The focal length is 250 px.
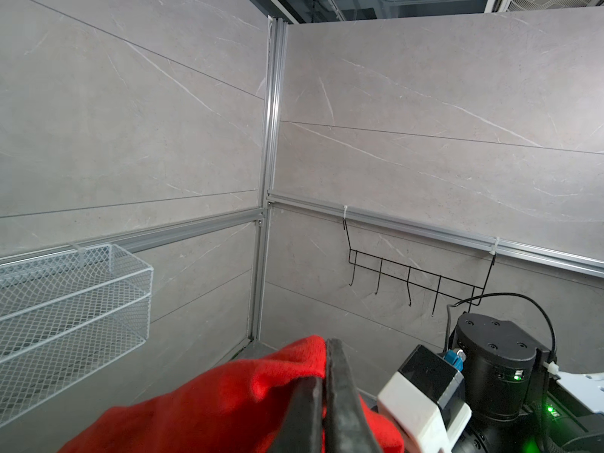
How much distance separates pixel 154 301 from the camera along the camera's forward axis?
59.1cm

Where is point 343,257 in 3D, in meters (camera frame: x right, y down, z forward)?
(0.128, 0.085, 0.750)

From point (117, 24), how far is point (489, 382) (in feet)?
2.083

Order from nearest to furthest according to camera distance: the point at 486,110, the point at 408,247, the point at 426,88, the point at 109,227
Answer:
the point at 109,227, the point at 486,110, the point at 426,88, the point at 408,247

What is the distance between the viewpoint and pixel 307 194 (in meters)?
0.771

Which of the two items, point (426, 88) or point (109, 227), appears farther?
point (426, 88)

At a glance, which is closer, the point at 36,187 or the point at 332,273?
the point at 36,187

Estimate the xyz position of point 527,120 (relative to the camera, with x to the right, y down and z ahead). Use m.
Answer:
(0.484, -0.210, 0.486)

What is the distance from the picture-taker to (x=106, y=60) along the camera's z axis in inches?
16.21

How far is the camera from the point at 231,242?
0.761m

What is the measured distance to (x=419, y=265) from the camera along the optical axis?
64.8 cm

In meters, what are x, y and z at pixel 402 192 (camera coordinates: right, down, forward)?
(0.267, -0.085, 0.636)

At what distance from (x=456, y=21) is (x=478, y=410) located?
2.237ft

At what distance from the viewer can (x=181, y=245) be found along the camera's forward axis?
0.615m

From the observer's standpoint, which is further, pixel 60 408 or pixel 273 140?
pixel 273 140

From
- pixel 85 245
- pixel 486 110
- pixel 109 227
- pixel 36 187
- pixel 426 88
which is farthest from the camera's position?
pixel 426 88

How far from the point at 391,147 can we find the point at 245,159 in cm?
40.3

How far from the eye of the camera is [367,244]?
70.7 cm

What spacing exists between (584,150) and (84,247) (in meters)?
0.917

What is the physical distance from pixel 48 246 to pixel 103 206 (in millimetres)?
85

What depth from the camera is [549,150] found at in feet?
1.568

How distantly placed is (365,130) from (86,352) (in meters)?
0.723

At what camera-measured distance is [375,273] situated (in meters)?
0.712
